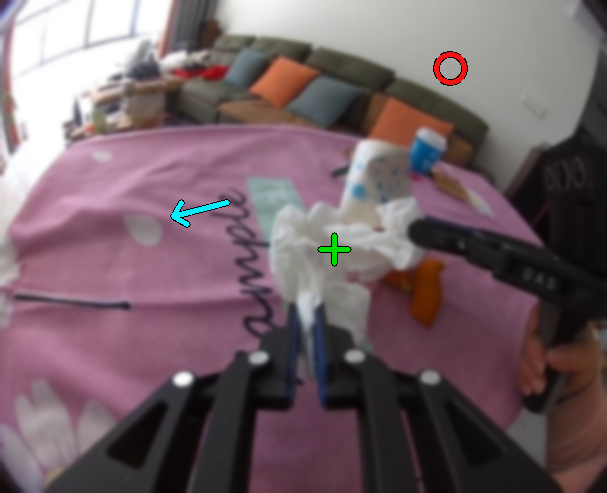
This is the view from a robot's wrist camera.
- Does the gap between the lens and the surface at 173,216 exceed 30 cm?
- No.
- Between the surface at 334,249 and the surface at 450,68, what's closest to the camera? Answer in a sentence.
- It looks like the surface at 334,249 is nearer.
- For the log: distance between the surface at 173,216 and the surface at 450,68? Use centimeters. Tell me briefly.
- Somewhere around 178.2 cm.
